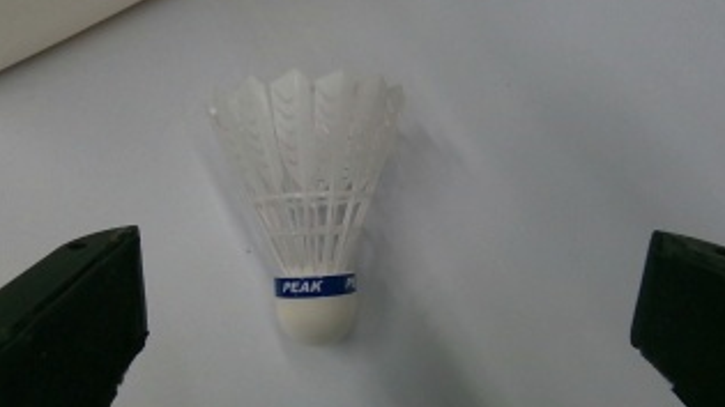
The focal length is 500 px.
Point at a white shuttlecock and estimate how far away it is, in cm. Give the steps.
Location: (311, 198)
Edge pixels: (276, 316), (310, 79)
Size in the image = sqrt((310 - 276)^2 + (316 - 79)^2) = 239 px
Real size ≈ 7.3 cm
Depth = focal length * real size / size in the image = 500 * 7.3 / 239 = 15.3 cm
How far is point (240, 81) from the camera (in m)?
0.21
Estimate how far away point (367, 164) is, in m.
0.15
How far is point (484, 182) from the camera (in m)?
0.18
